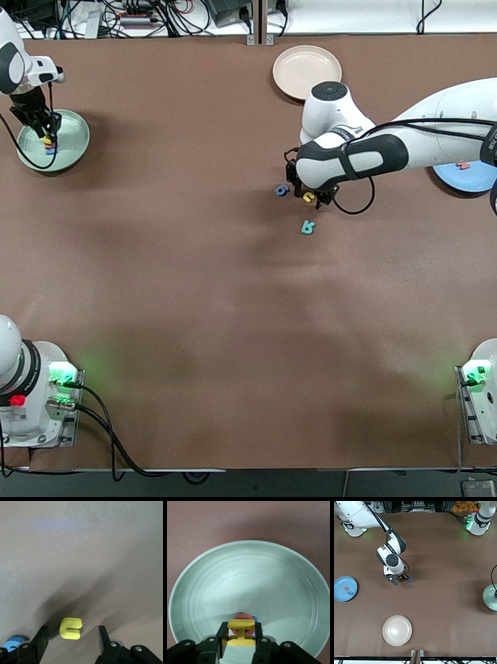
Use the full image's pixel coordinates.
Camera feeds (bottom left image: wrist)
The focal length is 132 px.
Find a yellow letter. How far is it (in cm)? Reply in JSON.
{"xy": [70, 628], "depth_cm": 15.3}
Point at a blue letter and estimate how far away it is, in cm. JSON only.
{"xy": [14, 642], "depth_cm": 14.6}
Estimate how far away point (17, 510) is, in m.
0.121
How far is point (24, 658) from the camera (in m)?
0.090
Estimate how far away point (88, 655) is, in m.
0.167
